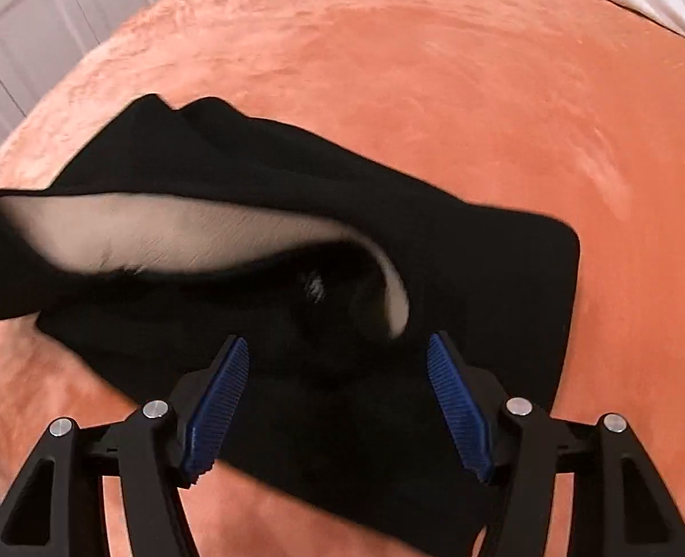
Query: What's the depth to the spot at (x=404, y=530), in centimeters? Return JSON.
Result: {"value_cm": 13.6}
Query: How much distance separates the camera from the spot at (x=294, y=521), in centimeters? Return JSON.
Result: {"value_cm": 14.4}
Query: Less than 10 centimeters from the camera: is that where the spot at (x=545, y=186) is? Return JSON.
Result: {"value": false}
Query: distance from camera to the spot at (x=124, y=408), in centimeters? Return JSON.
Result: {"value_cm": 17.2}
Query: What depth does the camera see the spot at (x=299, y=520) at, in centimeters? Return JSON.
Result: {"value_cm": 14.4}
